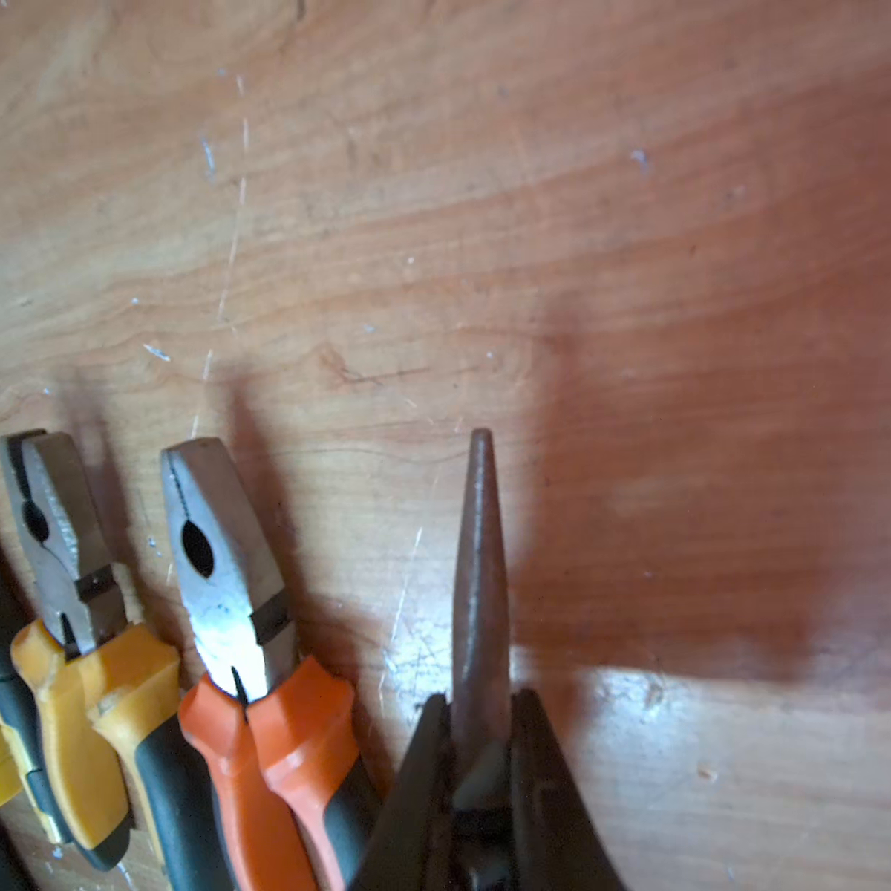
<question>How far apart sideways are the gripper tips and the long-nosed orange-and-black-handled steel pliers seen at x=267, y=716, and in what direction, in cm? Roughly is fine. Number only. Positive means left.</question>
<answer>5</answer>
